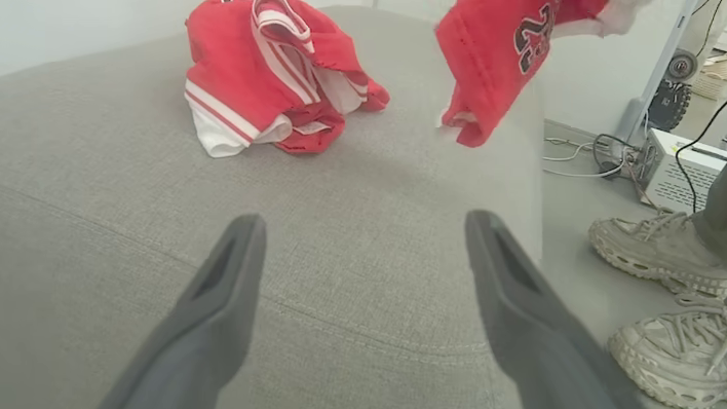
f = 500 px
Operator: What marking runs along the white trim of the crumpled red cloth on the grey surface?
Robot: The white trim has red stripes running along it.
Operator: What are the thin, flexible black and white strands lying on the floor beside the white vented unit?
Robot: Cables
Operator: please estimate depth for the point at x=1, y=153
Answer in a sentence.
Robot: I'd say 14.5 inches.
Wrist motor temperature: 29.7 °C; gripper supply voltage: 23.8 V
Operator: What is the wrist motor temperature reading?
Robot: 29.7 °C
Operator: How long would a straight line from the spot @ x=147, y=159 to the point at x=11, y=7 be? Tell me briefly.
Robot: 15.6 inches or so.
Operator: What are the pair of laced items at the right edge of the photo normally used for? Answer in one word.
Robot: Walking
Operator: Looking at this photo, what's the depth of the point at x=246, y=38? Answer in a sentence.
Robot: It's about 16.5 inches away.
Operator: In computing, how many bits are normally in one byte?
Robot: Eight bits
